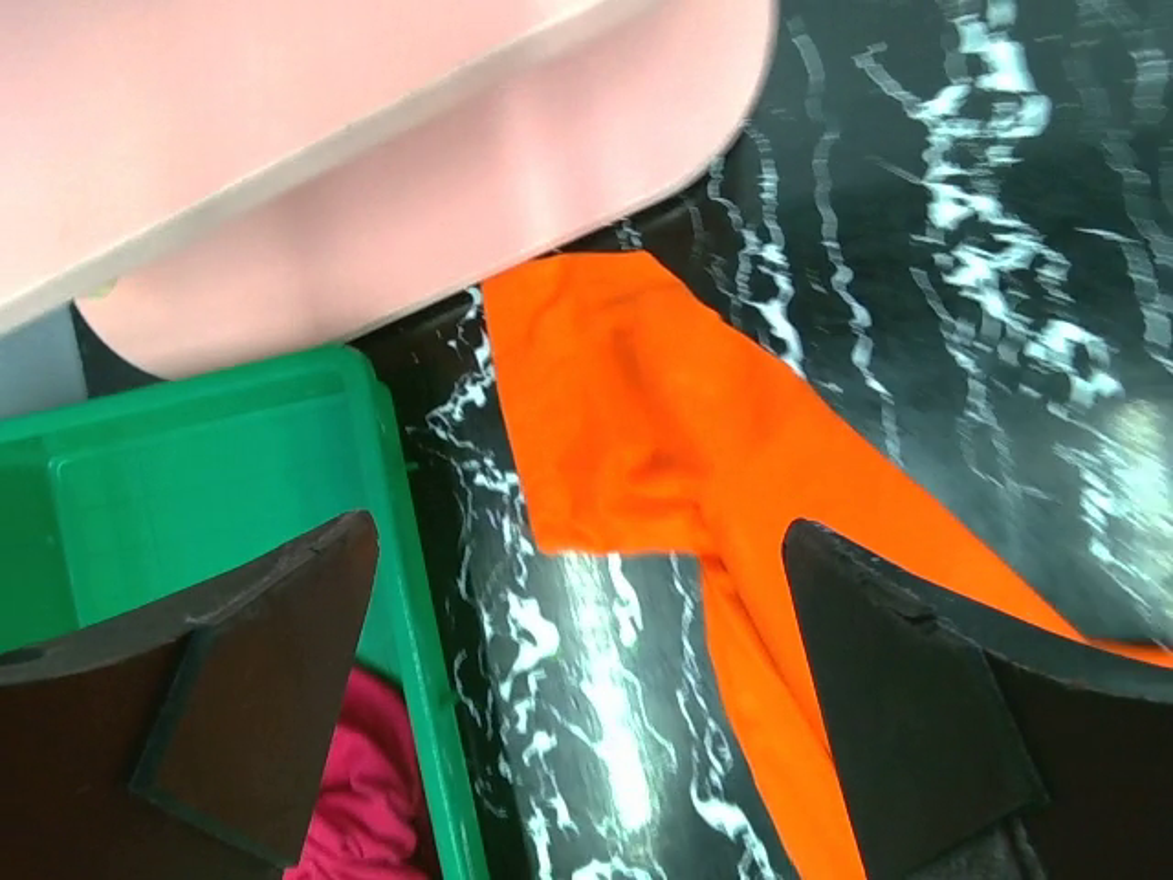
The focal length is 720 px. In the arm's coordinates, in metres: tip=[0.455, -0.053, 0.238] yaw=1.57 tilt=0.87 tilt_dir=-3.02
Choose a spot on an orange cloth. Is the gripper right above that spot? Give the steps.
Orange cloth: at (666, 435)
Where the gripper would land: (640, 486)
Error right in the picture ≈ 0.012 m
Error up in the picture ≈ 0.026 m
Picture right, in the arm's axes = (cos(yaw), sin(yaw)) = (cos(1.57), sin(1.57)) = (0.001, 1.000)
Picture up, in the arm's axes = (-sin(yaw), cos(yaw)) = (-1.000, 0.001)
Move = error right * picture right + error up * picture up = 0.012 * (0.001, 1.000) + 0.026 * (-1.000, 0.001) = (-0.026, 0.012) m
Goal = tip + move = (0.455, -0.053) + (-0.026, 0.012) = (0.429, -0.041) m
Length of the move = sqrt((-0.026)^2 + 0.012^2) = 0.029 m
Lined up (within 0.02 m)? 0.029 >= 0.02, so no
